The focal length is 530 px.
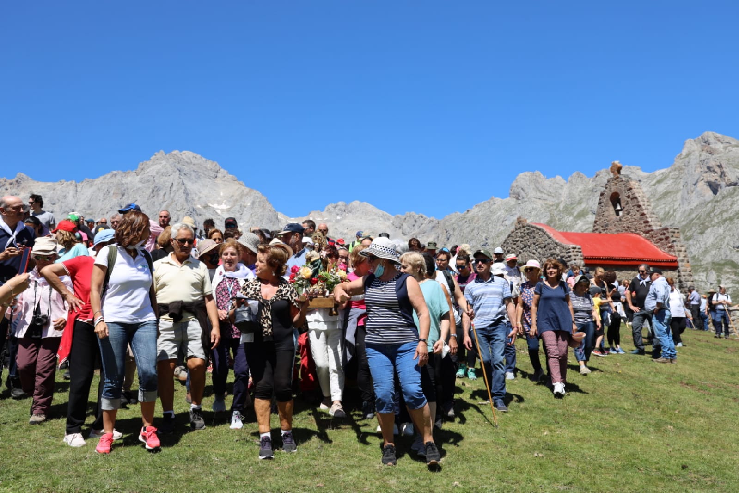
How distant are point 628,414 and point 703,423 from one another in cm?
121

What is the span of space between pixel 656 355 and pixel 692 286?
14877 millimetres

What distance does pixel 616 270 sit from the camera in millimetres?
26375

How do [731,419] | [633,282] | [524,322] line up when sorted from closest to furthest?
[731,419]
[524,322]
[633,282]

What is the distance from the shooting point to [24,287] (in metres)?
5.45

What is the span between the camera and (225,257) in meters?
6.83

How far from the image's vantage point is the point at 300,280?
20.7 feet

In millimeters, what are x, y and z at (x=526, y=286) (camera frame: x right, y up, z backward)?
(3269, -824, -11008)

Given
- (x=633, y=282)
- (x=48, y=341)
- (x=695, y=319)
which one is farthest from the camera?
(x=695, y=319)

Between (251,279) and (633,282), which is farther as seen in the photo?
(633,282)

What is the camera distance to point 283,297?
5.64m

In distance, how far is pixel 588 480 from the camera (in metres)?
5.54

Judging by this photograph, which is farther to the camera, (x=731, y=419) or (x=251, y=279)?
(x=731, y=419)

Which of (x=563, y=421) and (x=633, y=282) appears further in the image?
(x=633, y=282)

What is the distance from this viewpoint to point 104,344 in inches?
201

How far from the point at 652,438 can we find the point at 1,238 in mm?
9435

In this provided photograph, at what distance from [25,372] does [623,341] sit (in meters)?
15.9

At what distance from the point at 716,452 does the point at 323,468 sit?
211 inches

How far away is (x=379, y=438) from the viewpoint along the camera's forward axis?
6324 millimetres

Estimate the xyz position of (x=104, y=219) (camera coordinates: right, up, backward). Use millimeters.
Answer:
(-7209, 735, -14336)

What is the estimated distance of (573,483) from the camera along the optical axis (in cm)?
543

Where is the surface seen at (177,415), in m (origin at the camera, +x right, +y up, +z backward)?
(-2.40, -2.11, -6.60)

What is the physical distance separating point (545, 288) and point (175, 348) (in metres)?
6.35
